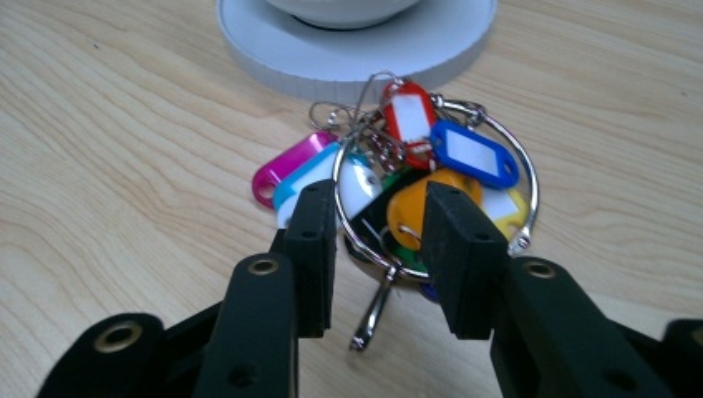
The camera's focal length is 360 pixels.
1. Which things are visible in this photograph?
Key tags, a metal ring, a round white base, gripper fingers and a wood-grain surface
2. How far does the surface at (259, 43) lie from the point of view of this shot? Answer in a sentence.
I'd say 196 millimetres.
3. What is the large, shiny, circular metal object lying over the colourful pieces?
A metal ring
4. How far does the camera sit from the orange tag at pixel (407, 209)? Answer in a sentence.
I'd say 126 millimetres.
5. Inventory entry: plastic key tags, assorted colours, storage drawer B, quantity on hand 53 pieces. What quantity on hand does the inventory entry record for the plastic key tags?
The inventory entry records 53 pieces on hand.
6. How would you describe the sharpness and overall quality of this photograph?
Slightly soft and low in resolution
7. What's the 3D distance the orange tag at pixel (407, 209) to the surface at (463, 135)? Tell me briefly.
Around 47 millimetres.
